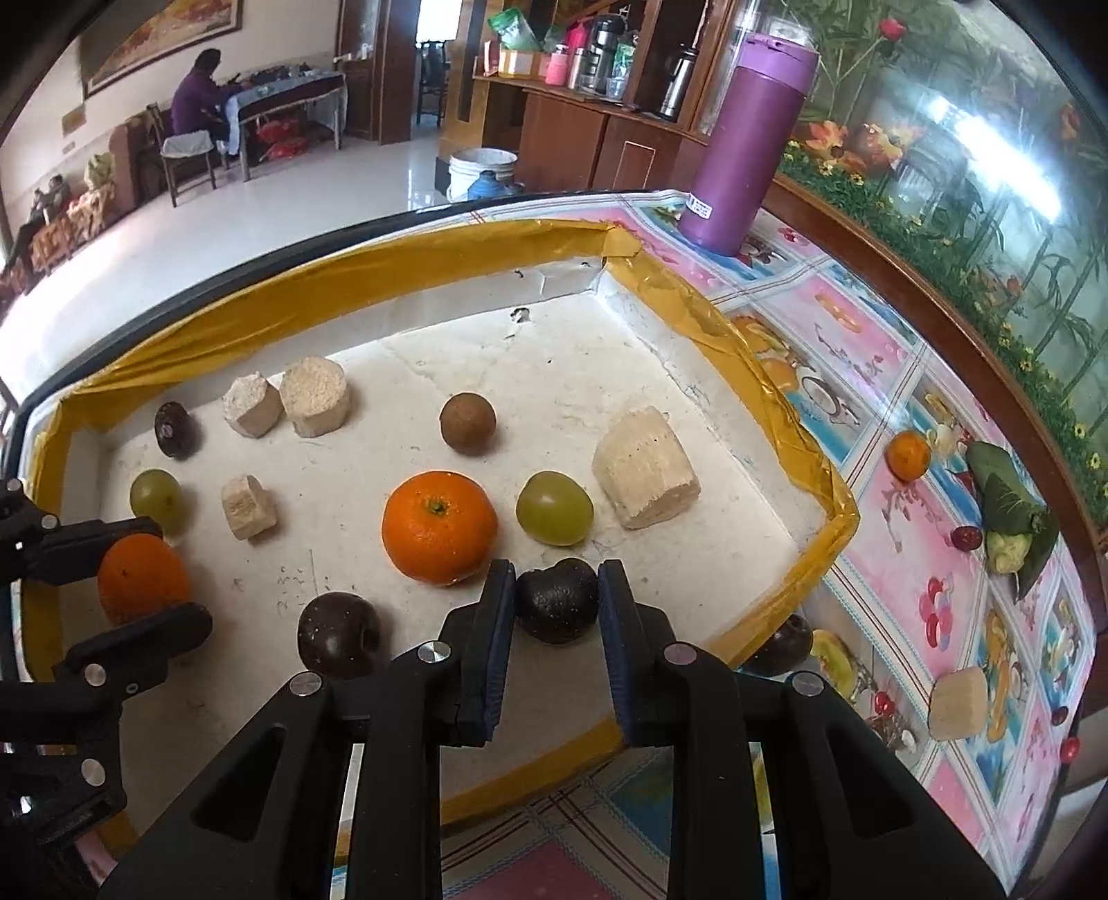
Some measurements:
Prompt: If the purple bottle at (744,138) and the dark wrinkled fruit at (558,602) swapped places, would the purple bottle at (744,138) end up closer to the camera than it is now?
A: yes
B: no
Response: A

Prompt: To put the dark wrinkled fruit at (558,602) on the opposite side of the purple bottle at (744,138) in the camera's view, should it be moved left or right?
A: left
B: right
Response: B

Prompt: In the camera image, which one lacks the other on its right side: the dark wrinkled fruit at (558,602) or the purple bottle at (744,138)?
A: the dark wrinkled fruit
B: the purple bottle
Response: B

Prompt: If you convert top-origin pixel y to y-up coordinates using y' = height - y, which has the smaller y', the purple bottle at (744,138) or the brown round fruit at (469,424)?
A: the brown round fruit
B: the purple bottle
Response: A

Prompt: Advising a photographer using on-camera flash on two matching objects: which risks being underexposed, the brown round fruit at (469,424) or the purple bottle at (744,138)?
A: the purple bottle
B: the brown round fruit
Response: A

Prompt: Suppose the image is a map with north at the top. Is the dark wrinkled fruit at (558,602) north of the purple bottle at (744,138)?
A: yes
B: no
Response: B

